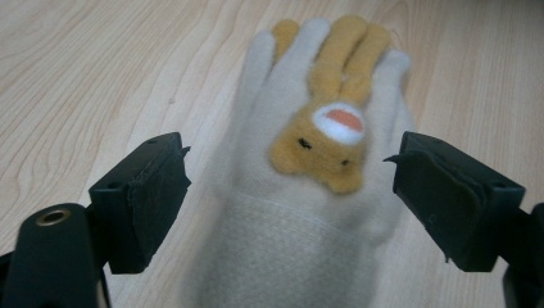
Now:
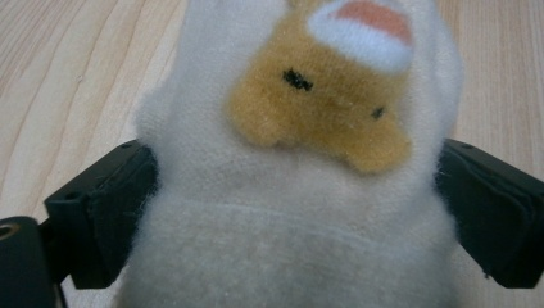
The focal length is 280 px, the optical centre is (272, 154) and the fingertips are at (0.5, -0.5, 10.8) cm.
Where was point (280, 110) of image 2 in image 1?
[295, 157]
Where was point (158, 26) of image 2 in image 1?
[223, 72]
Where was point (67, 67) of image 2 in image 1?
[163, 91]
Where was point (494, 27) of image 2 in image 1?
[448, 107]
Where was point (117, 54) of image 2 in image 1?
[195, 87]
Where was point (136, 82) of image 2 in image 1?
[207, 107]
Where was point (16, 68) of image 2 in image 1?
[130, 88]
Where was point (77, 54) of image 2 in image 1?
[170, 83]
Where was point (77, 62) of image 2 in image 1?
[170, 88]
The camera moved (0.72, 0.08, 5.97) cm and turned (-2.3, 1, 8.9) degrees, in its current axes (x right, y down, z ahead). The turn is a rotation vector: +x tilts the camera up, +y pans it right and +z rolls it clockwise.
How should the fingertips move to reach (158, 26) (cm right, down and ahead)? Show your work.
Match in image 1: (223, 72)
Lens distortion: small
With the camera's turn undone = (223, 72) rotated by (2.3, -1, -8.9) degrees = (204, 69)
Disparity in x = 204 - 158 = 46 px
Pixels from centre = 204 - 272 = -68 px
Depth = (focal length * move right - pixels from centre * move ahead) / disparity = (280 * 0.72 - (-68) * 5.97) / 46 = (201.6 - (-405.96)) / 46 = 607.56 / 46 = 13.2 cm
Right of the camera = (x - centre x) * depth / focal length = (158 - 272) * 13.2 / 280 = -5.4 cm
Down from the camera = (y - centre y) * depth / focal length = (26 - 154) * 13.2 / 280 = -6.0 cm
Offset = (right, down, depth) - fingertips = (-5.4, -6.0, 13.2) - (0.5, -0.5, 10.8) = (-5.9, -5.5, 2.4) cm
Is that point where the fingertips would close? no
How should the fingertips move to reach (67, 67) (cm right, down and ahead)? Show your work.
Match in image 1: (163, 91)
Lens distortion: small
With the camera's turn undone = (163, 91) rotated by (2.3, -1, -8.9) degrees = (147, 97)
Disparity in x = 147 - 67 = 80 px
Pixels from centre = 147 - 272 = -125 px
Depth = (focal length * move right - pixels from centre * move ahead) / disparity = (280 * 0.72 - (-125) * 5.97) / 80 = (201.6 - (-746.25)) / 80 = 947.85 / 80 = 11.8 cm
Right of the camera: about -8.8 cm
Down from the camera: about -3.7 cm
Offset = (right, down, depth) - fingertips = (-8.8, -3.7, 11.8) - (0.5, -0.5, 10.8) = (-9.3, -3.2, 1.0) cm
Is that point where the fingertips would close? no
